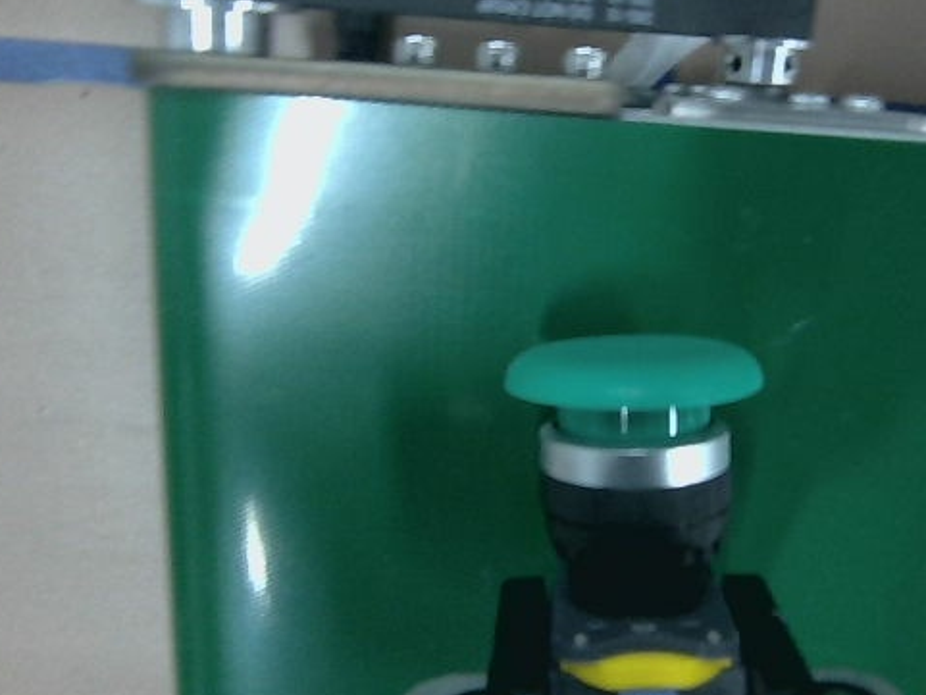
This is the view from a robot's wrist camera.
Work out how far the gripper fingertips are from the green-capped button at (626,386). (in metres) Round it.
0.05

